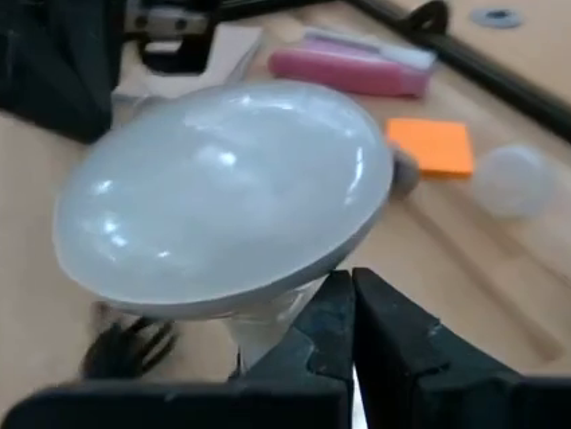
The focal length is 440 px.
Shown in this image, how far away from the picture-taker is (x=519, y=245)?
1.040 feet

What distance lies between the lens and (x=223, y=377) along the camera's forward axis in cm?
25.7

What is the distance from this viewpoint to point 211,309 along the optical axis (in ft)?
0.346

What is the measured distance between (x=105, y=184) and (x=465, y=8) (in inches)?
26.47

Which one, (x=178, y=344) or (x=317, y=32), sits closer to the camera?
(x=178, y=344)

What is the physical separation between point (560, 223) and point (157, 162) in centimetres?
32.4

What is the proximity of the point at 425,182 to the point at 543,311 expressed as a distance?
14.0 centimetres

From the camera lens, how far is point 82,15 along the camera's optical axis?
0.518 feet

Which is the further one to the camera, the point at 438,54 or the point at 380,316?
the point at 438,54

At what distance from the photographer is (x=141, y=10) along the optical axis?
20.3 centimetres

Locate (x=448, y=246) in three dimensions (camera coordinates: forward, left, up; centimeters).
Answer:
(31.8, -12.2, -2.4)

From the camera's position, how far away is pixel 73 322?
286 mm

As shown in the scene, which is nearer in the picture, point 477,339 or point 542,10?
point 477,339

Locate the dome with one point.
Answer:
(227, 194)

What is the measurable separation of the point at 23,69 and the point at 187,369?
18.3 cm

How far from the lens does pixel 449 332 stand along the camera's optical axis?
7.0 centimetres

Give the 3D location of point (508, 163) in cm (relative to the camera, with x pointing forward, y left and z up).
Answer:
(32.2, -17.1, 3.9)

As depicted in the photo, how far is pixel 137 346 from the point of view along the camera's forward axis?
269 millimetres
